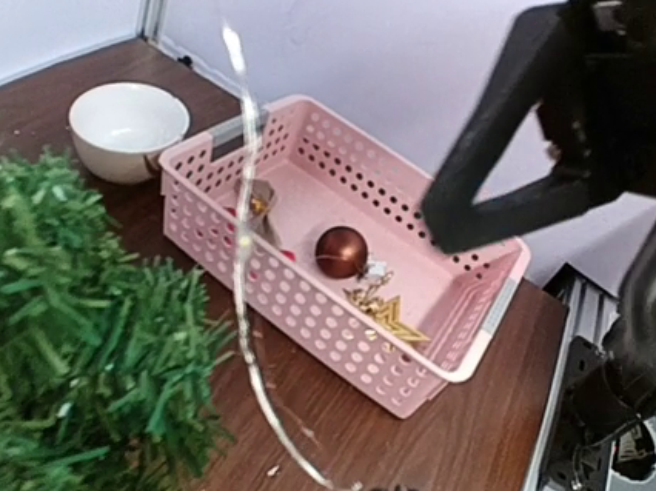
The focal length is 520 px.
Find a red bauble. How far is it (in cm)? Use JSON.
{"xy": [341, 251], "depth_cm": 45.2}
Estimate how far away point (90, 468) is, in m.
0.109
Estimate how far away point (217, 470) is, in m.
0.315
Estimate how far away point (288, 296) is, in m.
0.385
